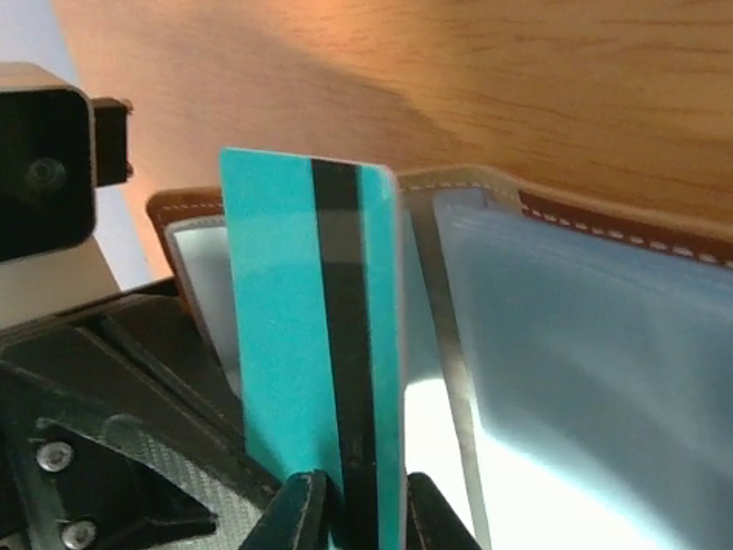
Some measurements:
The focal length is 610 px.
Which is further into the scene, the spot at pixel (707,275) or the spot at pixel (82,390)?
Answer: The spot at pixel (82,390)
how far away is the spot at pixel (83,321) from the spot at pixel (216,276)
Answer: Around 41 mm
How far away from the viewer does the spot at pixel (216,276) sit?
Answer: Around 132 mm
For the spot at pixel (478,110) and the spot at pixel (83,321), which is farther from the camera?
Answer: The spot at pixel (83,321)
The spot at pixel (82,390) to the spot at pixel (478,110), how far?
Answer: Around 96 mm
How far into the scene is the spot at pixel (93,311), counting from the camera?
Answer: Around 150 mm
